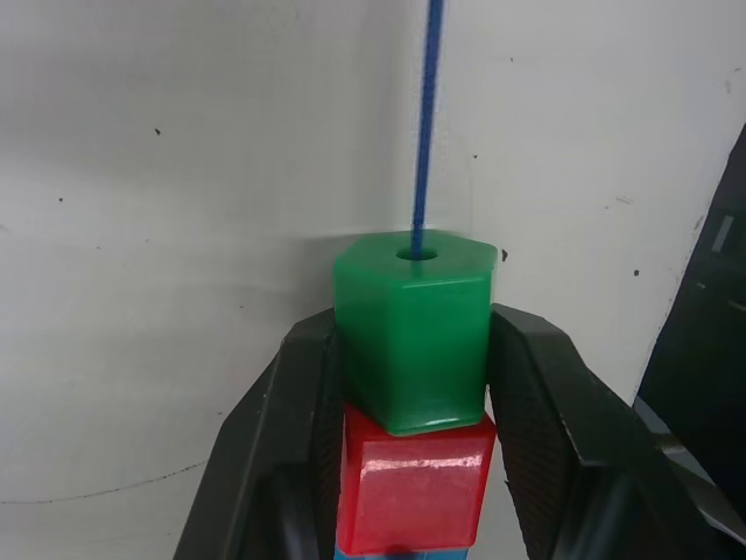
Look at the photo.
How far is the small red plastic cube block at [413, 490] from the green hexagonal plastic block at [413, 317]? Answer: 38 millimetres
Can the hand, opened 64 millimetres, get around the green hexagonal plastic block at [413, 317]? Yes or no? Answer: Yes
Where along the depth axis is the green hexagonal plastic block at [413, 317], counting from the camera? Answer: 77 millimetres
